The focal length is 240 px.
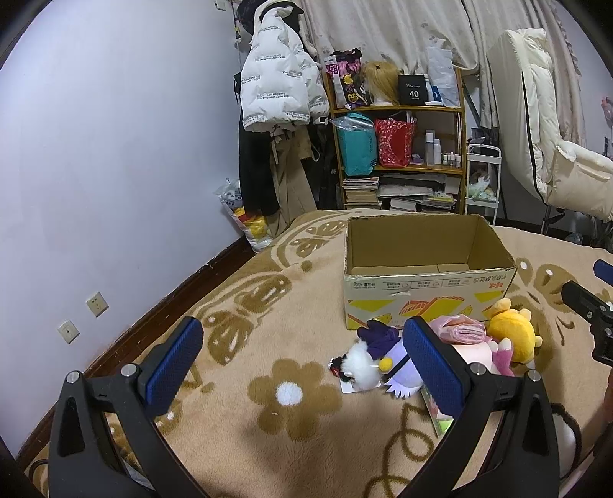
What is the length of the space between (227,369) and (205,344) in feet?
0.241

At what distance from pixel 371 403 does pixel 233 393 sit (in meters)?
0.173

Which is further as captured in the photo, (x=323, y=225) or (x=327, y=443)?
(x=323, y=225)

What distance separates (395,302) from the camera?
0.282 m

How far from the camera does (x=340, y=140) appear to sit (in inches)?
43.90

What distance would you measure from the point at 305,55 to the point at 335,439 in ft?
4.455

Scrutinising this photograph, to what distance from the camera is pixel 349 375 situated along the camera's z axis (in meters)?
0.237

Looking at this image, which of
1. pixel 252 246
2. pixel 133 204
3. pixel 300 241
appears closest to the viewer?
pixel 300 241

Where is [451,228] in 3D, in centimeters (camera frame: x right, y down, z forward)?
(25.7, -3.8, 35.0)

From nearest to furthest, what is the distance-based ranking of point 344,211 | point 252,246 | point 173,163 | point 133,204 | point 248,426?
point 248,426, point 344,211, point 133,204, point 173,163, point 252,246

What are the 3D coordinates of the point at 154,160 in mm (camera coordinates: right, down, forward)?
(-707, -425, 908)

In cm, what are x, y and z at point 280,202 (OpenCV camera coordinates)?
(-12.7, -26.3, 128.1)

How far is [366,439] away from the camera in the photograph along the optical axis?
191 mm

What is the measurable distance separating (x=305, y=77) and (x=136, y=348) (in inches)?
60.32

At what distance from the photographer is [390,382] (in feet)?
0.736

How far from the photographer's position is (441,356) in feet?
0.225

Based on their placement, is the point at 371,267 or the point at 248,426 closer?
the point at 248,426

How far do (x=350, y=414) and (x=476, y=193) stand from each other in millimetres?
1194

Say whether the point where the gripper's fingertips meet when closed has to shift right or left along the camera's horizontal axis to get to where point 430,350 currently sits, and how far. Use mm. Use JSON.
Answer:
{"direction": "right", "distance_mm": 49}

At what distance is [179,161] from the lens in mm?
1020

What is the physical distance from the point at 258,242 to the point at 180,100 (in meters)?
0.937

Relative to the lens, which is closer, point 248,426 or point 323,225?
point 248,426

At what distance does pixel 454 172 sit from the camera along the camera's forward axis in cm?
98.0

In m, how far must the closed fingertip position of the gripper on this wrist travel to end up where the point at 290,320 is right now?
0.250

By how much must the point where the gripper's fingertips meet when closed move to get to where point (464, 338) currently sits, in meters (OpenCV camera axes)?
(0.148, 0.047, 0.038)

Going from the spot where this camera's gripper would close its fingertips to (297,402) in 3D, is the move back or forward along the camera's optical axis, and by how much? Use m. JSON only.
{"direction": "forward", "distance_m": 0.111}

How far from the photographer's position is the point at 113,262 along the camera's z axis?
80.5cm
